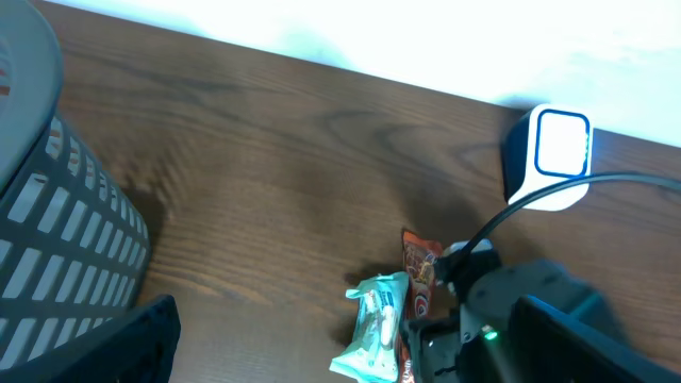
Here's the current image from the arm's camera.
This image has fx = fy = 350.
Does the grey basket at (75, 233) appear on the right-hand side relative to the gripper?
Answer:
No
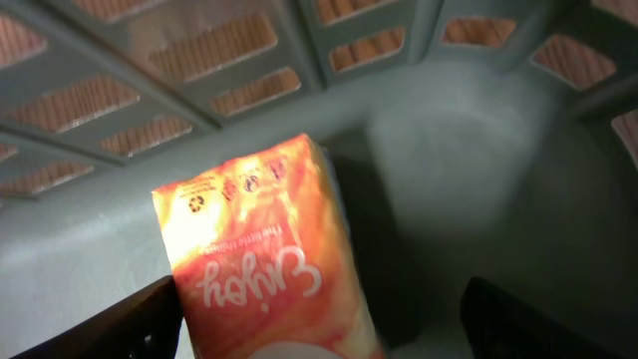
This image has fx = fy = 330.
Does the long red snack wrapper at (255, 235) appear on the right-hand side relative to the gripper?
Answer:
No
